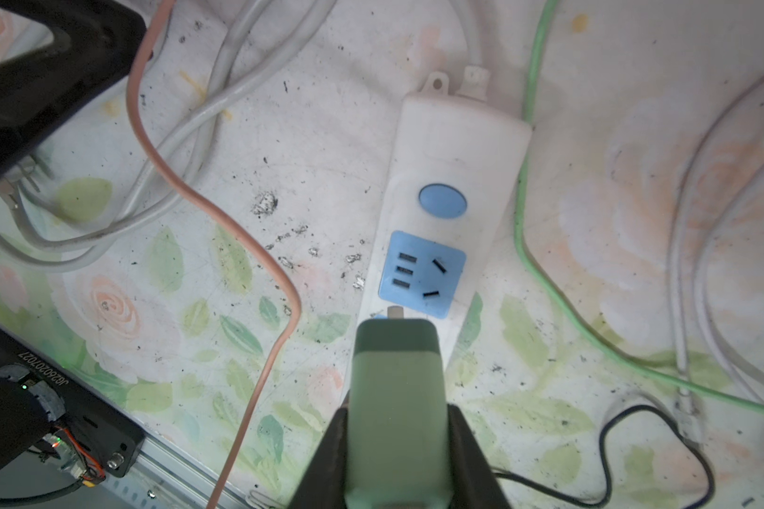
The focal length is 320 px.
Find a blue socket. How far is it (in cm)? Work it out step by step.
Position in the image: (422, 274)
Opposite edges: (385, 263), (456, 287)
Size in pixels = √((456 - 385)² + (287 - 263)²) = 75 px
Actual size ≈ 3.4 cm
Depth = focal length × actual size / size in pixels = 320 × 3.4 / 75 = 14.5 cm
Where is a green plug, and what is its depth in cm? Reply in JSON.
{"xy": [398, 385], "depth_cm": 8.5}
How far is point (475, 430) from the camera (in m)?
0.20
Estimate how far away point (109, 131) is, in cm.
18.5
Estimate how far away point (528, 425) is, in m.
0.20
